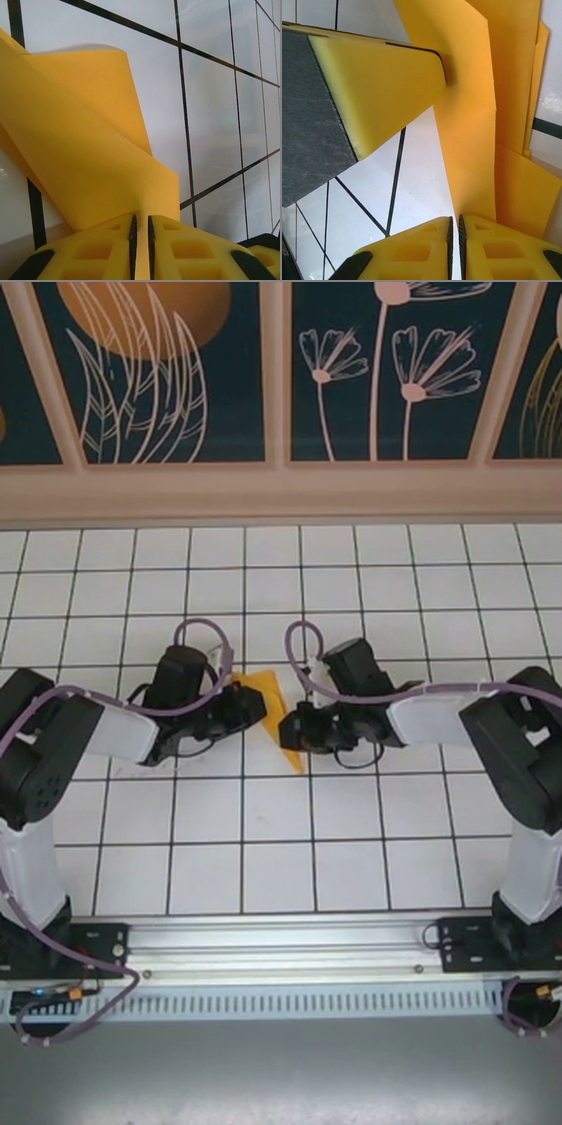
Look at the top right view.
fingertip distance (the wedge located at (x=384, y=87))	61 mm
